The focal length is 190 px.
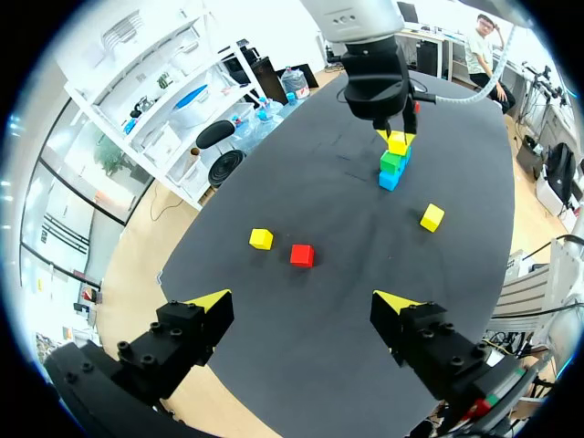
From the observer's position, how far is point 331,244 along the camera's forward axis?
1.076 feet

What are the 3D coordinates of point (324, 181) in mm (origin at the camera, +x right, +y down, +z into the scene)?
(49, -87, 391)

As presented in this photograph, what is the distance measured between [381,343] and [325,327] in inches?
3.73

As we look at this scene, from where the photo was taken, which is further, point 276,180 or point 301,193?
point 276,180

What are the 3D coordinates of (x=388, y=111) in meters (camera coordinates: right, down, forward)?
(0.091, -0.116, 0.162)

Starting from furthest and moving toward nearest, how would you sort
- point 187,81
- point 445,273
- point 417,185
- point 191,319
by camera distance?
point 187,81 > point 417,185 > point 445,273 > point 191,319

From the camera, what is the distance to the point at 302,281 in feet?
1.032

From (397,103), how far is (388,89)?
18 mm

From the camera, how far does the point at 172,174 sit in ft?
4.620

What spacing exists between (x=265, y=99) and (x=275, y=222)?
138.2 centimetres

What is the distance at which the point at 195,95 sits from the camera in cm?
106.6

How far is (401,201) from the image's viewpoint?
31.9cm

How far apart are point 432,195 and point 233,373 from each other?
0.513 metres

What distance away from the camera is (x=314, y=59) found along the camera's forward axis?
1.997 m

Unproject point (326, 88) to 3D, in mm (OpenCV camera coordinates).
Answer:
(93, -499, 579)

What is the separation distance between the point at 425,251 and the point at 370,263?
98mm

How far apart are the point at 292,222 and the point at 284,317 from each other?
0.582ft

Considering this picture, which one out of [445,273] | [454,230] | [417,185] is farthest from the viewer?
[417,185]

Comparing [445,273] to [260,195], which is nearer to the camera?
[445,273]

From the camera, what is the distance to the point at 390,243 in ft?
0.970

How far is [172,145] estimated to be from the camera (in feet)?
3.696

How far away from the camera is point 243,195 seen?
44.5 centimetres

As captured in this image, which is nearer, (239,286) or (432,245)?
(432,245)
